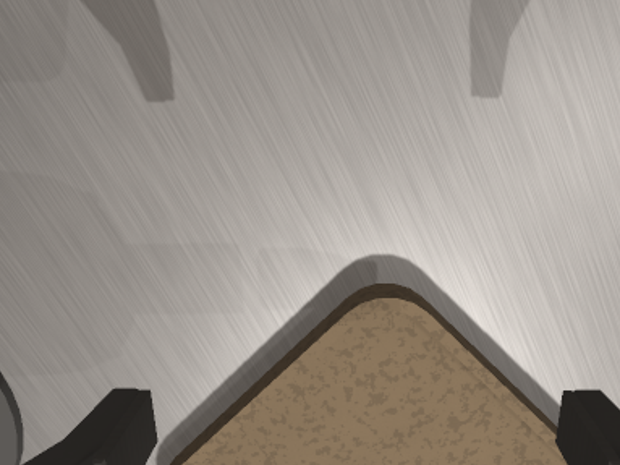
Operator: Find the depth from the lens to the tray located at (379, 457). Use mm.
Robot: 192 mm
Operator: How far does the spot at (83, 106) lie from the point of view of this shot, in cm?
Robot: 16.7 cm
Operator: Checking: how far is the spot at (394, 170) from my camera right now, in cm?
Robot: 16.5 cm
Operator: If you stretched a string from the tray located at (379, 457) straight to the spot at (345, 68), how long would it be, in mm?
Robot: 136 mm
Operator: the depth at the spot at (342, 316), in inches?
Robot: 6.6 in
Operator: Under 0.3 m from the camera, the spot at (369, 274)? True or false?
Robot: true
